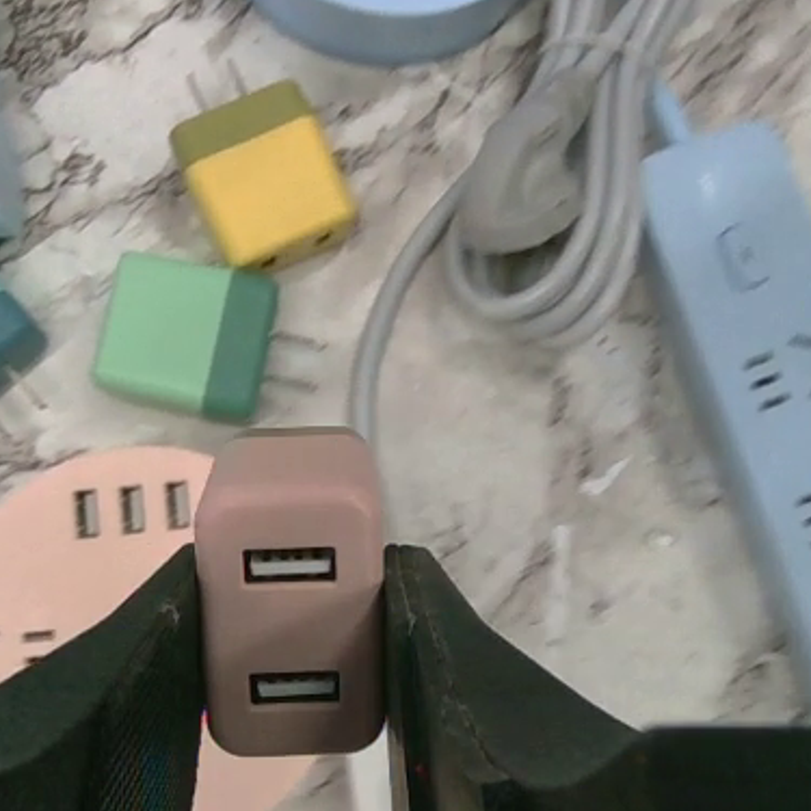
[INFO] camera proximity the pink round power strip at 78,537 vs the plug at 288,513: the plug
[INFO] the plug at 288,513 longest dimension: 0.05 m
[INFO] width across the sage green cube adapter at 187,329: 0.04 m
